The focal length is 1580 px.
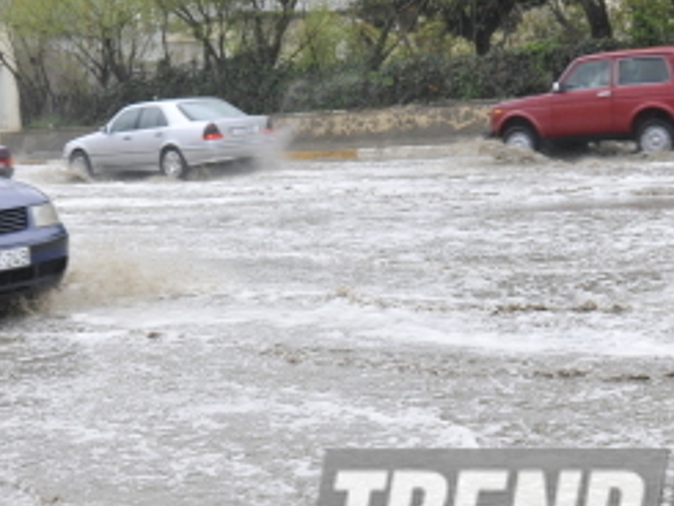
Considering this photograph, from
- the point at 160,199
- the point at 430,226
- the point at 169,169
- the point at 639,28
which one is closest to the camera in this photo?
the point at 430,226

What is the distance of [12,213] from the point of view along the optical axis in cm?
958

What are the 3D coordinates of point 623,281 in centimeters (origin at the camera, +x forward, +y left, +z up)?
(1028, -182, -18)

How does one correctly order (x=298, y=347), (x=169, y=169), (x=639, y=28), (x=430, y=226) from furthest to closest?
(x=639, y=28), (x=169, y=169), (x=430, y=226), (x=298, y=347)

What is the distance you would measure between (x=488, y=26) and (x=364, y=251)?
2405cm

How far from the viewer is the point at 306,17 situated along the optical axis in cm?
3914

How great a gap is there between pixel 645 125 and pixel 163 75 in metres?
22.0

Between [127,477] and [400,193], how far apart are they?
45.2ft

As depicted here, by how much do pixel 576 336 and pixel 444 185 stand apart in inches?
482

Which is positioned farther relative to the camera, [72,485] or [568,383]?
[568,383]

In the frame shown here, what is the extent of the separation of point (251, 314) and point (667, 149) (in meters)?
14.8

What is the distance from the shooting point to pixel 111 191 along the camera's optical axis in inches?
978

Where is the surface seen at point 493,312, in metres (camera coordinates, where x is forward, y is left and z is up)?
(9.17, -0.89, -0.34)

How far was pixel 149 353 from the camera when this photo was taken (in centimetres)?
827

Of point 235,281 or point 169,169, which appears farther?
point 169,169

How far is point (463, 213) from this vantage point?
52.5 feet

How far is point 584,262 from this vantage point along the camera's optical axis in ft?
37.4

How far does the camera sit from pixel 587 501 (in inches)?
202

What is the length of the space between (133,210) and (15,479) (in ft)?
46.2

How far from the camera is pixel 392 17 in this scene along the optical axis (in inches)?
1460

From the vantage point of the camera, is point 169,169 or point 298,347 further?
point 169,169

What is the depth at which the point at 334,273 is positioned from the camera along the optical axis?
451 inches

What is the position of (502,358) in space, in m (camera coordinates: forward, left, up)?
(7.64, -0.78, -0.50)
